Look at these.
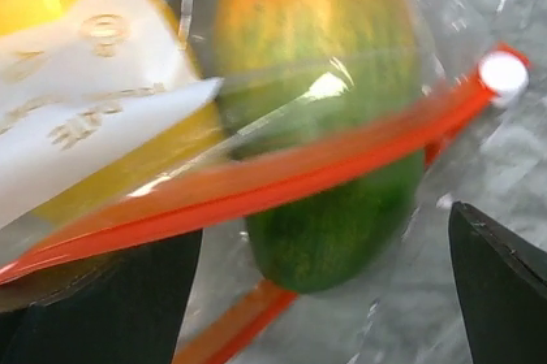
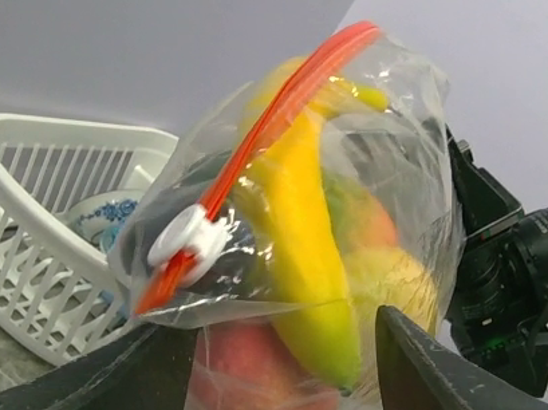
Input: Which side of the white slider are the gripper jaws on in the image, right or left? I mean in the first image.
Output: Left
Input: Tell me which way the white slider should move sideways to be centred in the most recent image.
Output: Right
